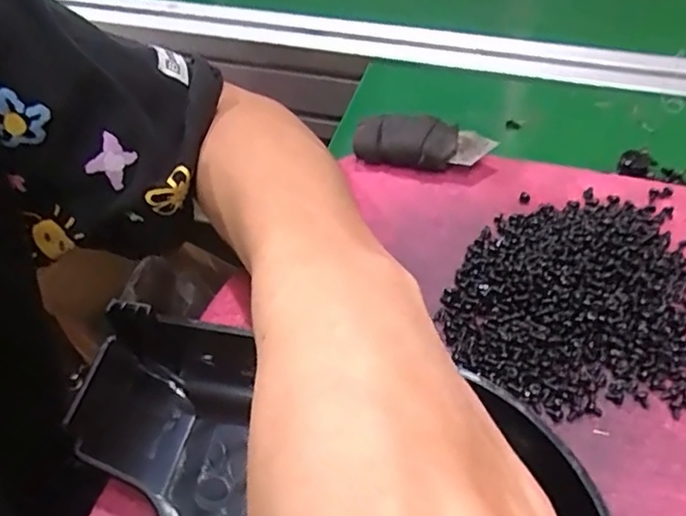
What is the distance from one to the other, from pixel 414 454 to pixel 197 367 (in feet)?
0.425

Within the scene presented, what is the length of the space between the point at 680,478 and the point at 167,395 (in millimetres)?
197

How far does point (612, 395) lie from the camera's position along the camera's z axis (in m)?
0.245

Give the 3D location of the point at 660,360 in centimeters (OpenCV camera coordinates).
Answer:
(12.9, 4.2, 24.9)

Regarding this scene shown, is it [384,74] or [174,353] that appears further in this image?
[384,74]

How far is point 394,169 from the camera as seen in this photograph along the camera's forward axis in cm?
33.1

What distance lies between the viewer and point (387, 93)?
42.2cm

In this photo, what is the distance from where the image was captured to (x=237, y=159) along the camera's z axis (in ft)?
0.888

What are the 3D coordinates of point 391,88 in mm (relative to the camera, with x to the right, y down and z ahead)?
(33, -115, 417)

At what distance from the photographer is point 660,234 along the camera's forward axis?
0.958 feet

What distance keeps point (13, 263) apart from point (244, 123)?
136mm

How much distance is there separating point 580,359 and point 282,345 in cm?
14.5

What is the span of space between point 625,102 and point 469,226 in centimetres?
14.6

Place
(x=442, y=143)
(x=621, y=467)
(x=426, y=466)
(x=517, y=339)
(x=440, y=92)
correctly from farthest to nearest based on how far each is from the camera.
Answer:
1. (x=440, y=92)
2. (x=442, y=143)
3. (x=517, y=339)
4. (x=621, y=467)
5. (x=426, y=466)

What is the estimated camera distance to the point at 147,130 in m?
0.290

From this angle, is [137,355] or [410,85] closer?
[137,355]

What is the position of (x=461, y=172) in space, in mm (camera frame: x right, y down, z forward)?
(62, -45, 323)

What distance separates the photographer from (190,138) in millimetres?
301

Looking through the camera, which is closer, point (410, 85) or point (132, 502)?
point (132, 502)

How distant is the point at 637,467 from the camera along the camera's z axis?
22.7cm

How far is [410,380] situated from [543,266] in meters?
0.142

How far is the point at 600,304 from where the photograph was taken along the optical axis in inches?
10.16

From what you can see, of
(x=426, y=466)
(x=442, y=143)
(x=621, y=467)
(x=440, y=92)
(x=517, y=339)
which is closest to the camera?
(x=426, y=466)
